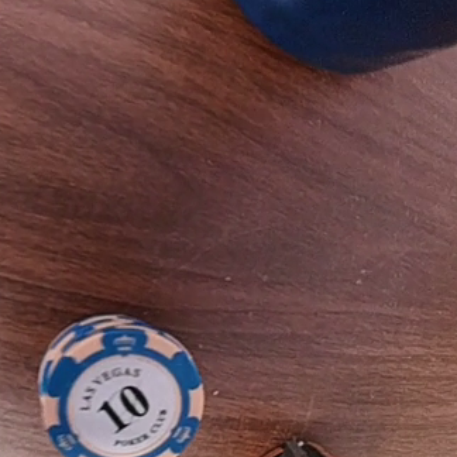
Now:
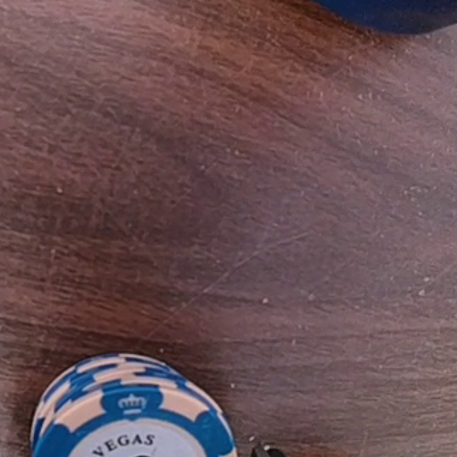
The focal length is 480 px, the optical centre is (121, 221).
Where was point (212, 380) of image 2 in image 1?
[184, 340]
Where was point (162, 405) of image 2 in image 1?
[147, 345]
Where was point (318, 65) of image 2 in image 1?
[277, 97]
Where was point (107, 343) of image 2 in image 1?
[103, 305]
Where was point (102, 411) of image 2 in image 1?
[101, 347]
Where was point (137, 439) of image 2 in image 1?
[127, 371]
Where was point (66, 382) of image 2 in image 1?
[71, 332]
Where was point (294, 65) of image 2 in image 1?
[258, 96]
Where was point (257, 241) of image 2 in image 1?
[222, 231]
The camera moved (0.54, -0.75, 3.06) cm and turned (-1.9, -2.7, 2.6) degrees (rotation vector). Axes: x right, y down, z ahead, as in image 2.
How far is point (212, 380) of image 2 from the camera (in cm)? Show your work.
Match in image 1: (184, 340)
Lens distortion: too large to triangulate
Estimated depth ≈ 10.6 cm
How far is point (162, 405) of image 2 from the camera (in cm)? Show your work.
Match in image 1: (147, 345)
Lens distortion: too large to triangulate
Estimated depth ≈ 8.1 cm
